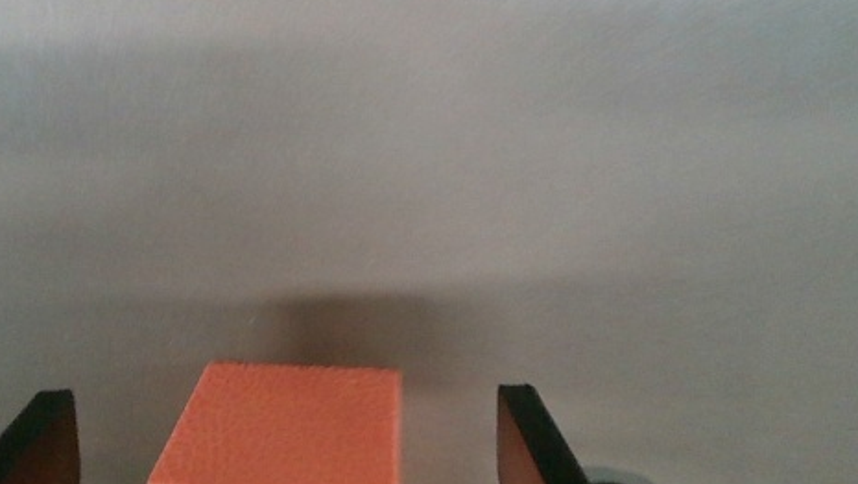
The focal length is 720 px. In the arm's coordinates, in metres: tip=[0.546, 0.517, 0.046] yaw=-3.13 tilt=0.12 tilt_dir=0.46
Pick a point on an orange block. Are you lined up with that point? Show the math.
Orange block: pixel (281, 466)
Where the gripper would land: (324, 288)
Error right in the image: about -0.003 m
Error up in the image: about -0.021 m
Image right, in the arm's axes = (cos(yaw), sin(yaw)) = (cos(-3.13), sin(-3.13)) = (-1.000, -0.012)
Image up, in the arm's axes = (-sin(yaw), cos(yaw)) = (0.012, -1.000)
Move = error right * image right + error up * image up = -0.003 * (-1.000, -0.012) + (-0.021) * (0.012, -1.000) = (0.003, 0.021) m
Target = tip + move = (0.546, 0.517) + (0.003, 0.021) = (0.549, 0.538) m
Length of the move = sqrt(0.003^2 + 0.021^2) = 0.021 m
Lined up (within 0.02 m)? 0.021 >= 0.02, so no
